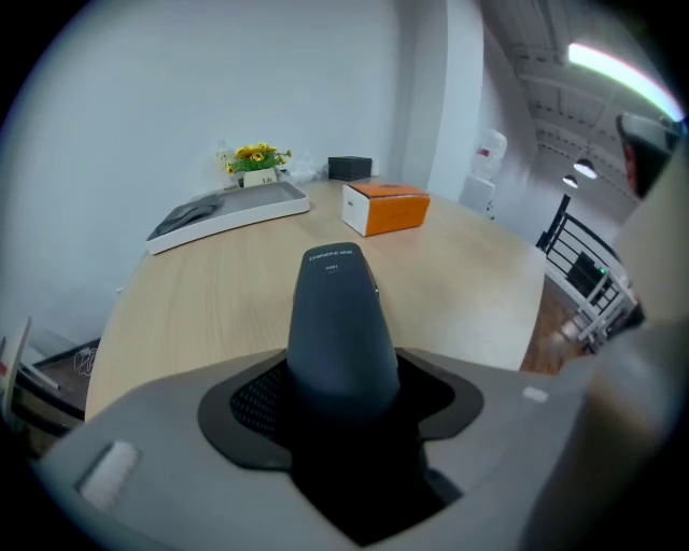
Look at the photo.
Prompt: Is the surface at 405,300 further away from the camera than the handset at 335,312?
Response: Yes.

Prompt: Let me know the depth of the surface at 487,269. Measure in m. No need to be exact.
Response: 0.23 m.

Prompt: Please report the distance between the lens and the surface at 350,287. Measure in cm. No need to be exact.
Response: 11 cm.

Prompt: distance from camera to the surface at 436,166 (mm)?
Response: 858 mm.

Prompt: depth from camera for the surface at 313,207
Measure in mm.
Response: 392 mm.

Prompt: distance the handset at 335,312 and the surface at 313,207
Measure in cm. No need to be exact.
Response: 36 cm.

